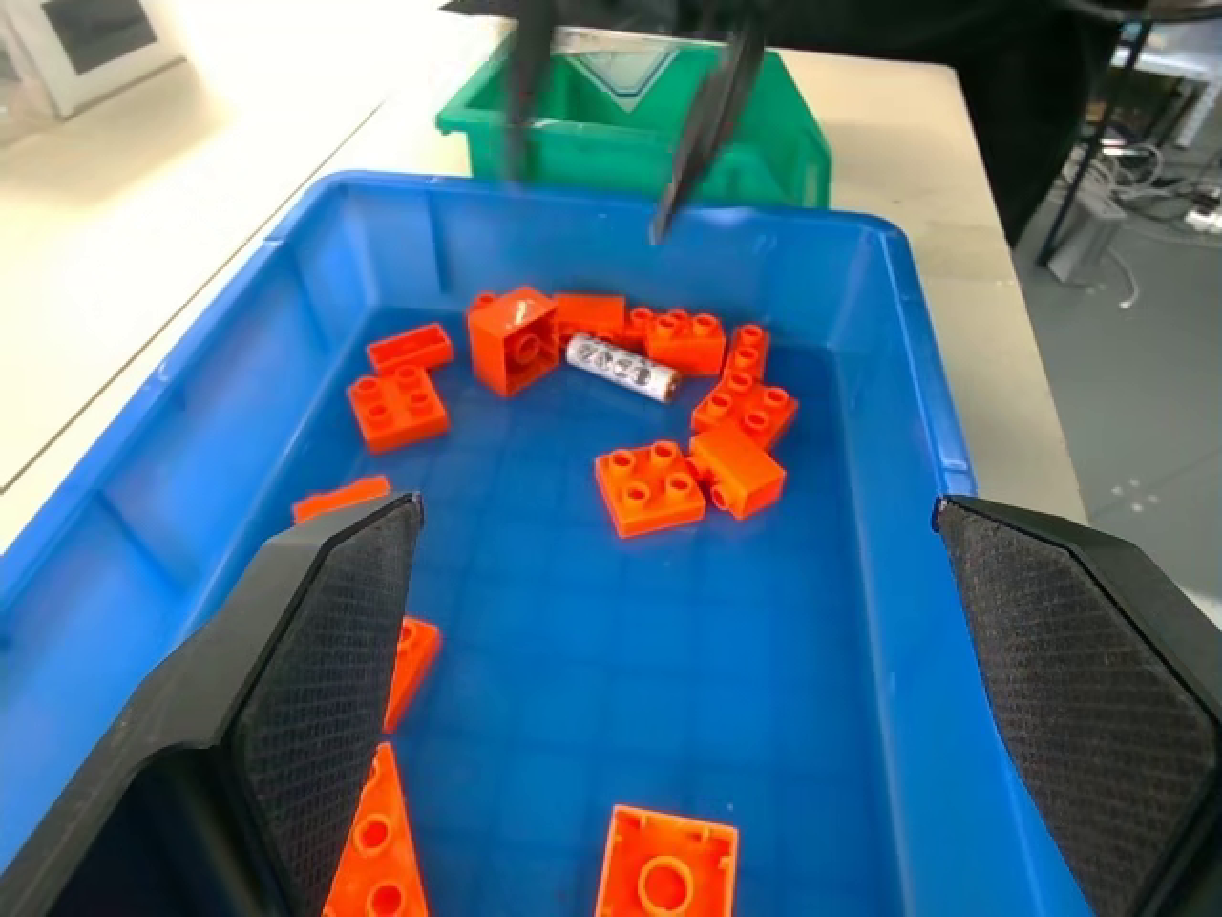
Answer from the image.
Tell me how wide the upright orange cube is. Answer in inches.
1.3 in

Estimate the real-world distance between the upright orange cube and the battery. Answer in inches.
1.7 in

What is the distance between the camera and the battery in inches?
11.2 in

